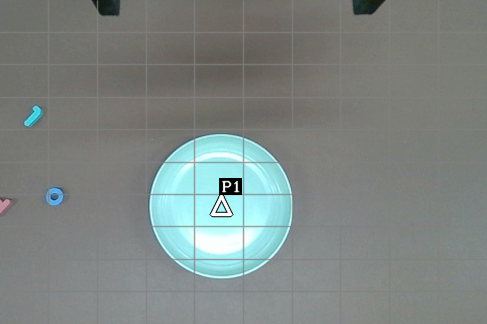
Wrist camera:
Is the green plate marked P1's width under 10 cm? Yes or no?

No.

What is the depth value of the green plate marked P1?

56.2 cm.

